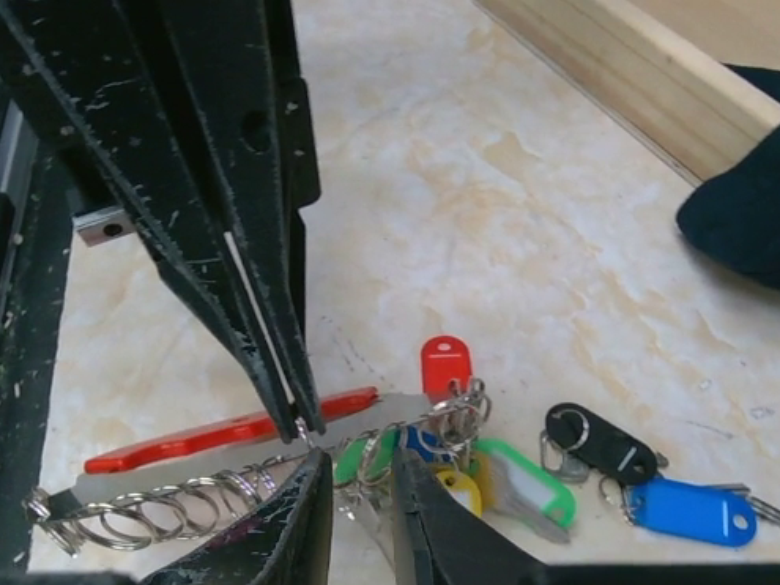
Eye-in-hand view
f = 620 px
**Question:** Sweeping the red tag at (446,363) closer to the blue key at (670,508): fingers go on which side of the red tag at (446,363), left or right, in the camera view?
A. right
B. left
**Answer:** B

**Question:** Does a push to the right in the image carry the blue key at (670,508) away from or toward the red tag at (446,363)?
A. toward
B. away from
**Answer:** B

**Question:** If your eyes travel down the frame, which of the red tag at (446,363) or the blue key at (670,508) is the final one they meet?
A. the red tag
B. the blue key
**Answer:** B

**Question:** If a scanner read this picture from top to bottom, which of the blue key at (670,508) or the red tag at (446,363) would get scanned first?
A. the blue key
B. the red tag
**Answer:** B

